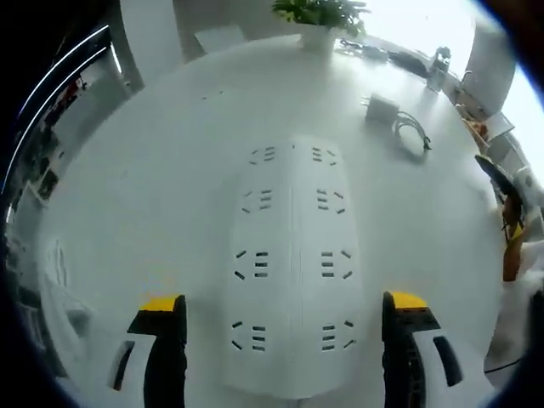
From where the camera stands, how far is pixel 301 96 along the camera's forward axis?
246 millimetres

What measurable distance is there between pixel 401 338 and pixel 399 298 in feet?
0.104

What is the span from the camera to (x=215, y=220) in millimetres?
148

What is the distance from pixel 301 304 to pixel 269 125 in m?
0.197

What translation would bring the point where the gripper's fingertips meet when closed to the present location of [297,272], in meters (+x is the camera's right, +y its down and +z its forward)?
(0.014, -0.015, -0.022)

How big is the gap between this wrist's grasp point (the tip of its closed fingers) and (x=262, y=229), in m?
0.041

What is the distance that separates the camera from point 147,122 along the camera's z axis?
0.224m

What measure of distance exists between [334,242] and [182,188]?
15.0cm

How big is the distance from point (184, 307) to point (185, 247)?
0.065 metres

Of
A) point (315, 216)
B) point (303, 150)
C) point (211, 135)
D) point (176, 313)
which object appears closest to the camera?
point (176, 313)

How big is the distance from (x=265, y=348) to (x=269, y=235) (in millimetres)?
71

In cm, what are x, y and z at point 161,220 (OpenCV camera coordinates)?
(-11.5, 0.8, 14.8)

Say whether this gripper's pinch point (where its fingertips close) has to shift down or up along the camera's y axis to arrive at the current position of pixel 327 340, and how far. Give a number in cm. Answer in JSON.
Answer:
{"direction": "down", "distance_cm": 2.5}

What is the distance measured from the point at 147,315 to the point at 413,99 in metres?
0.591

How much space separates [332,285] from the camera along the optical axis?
100mm

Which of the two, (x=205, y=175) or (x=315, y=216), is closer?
(x=315, y=216)

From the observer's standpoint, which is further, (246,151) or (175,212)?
(246,151)

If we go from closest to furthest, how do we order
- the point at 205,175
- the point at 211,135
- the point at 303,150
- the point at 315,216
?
1. the point at 315,216
2. the point at 303,150
3. the point at 205,175
4. the point at 211,135

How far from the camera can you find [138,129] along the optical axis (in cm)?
21.8

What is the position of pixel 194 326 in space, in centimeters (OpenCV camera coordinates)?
(-6.7, 9.0, 10.9)

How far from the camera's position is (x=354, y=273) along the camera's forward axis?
10.6cm

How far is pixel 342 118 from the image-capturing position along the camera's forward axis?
0.220m

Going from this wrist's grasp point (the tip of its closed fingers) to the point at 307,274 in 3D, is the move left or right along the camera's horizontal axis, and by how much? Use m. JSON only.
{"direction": "right", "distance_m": 0.019}

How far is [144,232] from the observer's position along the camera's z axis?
143 mm

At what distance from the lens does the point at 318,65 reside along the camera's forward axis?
0.333 meters

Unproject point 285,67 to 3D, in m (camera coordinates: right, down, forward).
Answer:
(0.014, -0.330, 0.313)

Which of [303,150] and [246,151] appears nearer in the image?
[303,150]
